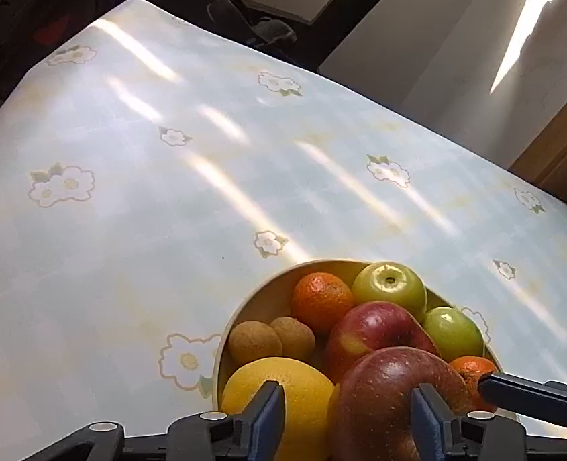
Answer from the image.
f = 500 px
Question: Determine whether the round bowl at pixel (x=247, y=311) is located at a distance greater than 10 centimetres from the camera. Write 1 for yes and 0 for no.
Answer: 1

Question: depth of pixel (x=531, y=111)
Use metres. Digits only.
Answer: 0.651

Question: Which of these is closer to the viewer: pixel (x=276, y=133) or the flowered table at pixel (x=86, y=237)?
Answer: flowered table at pixel (x=86, y=237)

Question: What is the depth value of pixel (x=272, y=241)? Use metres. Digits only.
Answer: 0.336

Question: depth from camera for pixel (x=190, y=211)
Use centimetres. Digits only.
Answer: 32.6

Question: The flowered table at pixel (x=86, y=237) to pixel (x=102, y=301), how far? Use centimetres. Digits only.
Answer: 4.4

